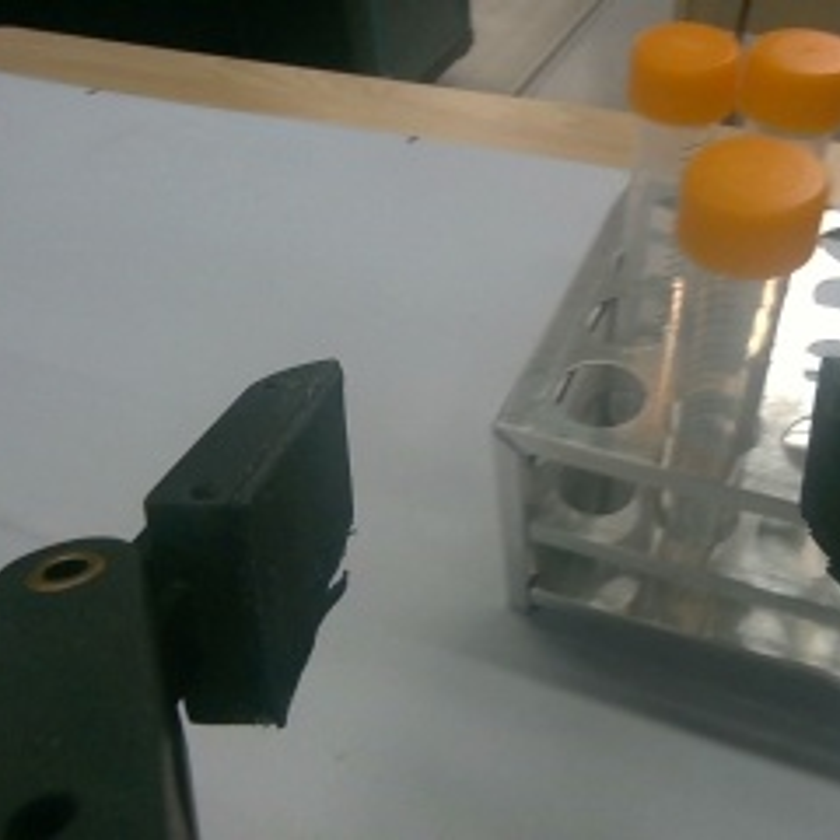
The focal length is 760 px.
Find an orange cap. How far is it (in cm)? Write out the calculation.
Location: (687, 54)
Edge pixels: (631, 73), (736, 73)
Span in pixels = 736 - 631 = 105 px
True span ~ 2.0 cm
Distance = focal length * true span / span in pixels = 760 * 2.0 / 105 = 14.5 cm
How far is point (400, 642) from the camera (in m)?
0.199
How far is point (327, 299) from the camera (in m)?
0.297
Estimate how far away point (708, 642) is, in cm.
18.1
